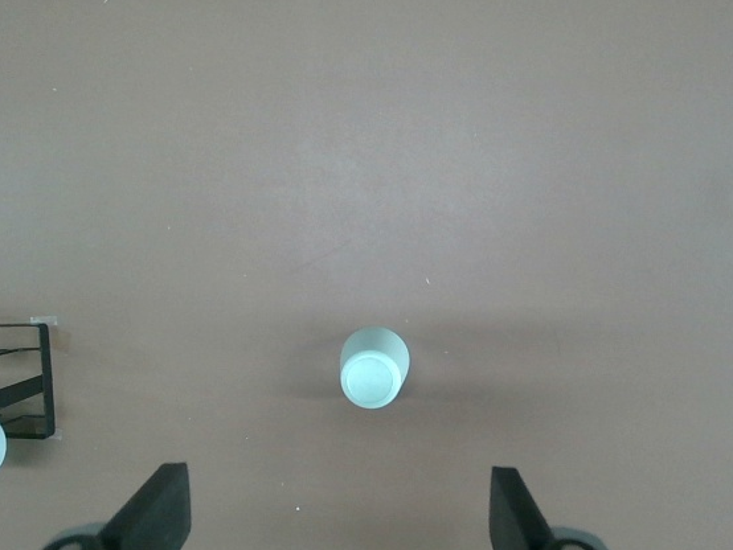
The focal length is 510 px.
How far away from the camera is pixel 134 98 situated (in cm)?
56.0

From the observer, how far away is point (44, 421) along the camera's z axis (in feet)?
1.906

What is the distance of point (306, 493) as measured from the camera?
0.576 m

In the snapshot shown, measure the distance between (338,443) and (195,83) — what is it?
42.1cm

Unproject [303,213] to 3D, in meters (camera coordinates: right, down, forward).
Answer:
(-0.067, -0.066, 0.556)

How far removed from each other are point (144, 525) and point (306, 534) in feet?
1.700

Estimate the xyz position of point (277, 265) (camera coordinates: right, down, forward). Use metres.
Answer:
(-0.097, -0.010, 0.561)

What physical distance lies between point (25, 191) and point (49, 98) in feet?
0.342

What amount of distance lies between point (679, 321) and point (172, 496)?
558mm

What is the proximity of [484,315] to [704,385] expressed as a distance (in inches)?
9.90

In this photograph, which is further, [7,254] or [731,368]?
[7,254]

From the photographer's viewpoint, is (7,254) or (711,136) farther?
(7,254)

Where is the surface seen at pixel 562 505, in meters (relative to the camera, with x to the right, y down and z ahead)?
(0.221, 0.260, 0.558)

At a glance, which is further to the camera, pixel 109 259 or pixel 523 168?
pixel 109 259

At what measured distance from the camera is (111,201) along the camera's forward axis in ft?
1.865

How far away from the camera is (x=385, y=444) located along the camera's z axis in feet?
1.859

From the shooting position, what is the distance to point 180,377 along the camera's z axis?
0.576 m

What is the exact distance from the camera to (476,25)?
20.93 inches

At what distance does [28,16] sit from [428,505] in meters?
0.689

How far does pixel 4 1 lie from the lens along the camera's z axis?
0.562 metres

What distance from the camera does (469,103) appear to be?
537mm
